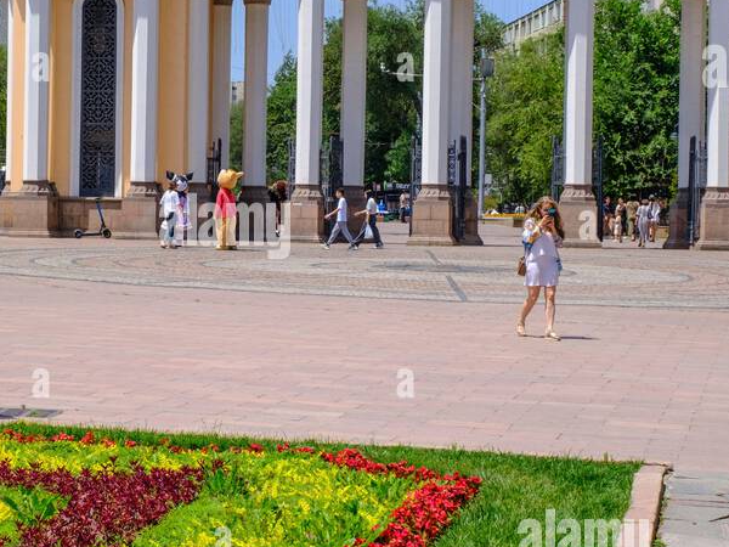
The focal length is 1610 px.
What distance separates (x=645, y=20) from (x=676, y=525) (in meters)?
65.6

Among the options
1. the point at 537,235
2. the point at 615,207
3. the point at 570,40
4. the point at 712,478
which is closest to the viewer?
the point at 712,478

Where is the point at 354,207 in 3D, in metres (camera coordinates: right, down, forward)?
(-0.31, -1.93, 47.16)

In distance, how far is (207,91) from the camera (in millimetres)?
49706

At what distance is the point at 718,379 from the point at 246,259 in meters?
21.3

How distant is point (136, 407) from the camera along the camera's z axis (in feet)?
38.3

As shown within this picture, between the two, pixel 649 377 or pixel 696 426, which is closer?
pixel 696 426

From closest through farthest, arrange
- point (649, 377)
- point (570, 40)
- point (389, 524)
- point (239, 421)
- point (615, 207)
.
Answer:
point (389, 524), point (239, 421), point (649, 377), point (570, 40), point (615, 207)

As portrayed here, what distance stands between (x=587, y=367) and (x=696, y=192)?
1258 inches

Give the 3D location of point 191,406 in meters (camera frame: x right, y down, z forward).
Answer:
(-1.28, 0.98, 11.84)

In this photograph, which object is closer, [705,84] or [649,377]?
[649,377]

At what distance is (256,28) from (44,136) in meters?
8.40

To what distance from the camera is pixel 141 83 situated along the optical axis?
47.9 m

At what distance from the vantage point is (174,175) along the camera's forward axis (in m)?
44.2

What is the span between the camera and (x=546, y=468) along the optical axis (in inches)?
368

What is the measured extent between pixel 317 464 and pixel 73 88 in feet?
137

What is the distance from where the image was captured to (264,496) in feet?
26.7

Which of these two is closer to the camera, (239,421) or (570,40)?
(239,421)

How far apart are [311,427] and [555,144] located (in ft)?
127

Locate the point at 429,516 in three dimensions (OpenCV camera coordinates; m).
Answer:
(0.31, 1.16, 7.76)

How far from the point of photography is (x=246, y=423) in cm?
1108

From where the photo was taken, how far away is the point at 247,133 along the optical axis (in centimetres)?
5165

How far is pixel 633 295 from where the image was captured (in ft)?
84.5
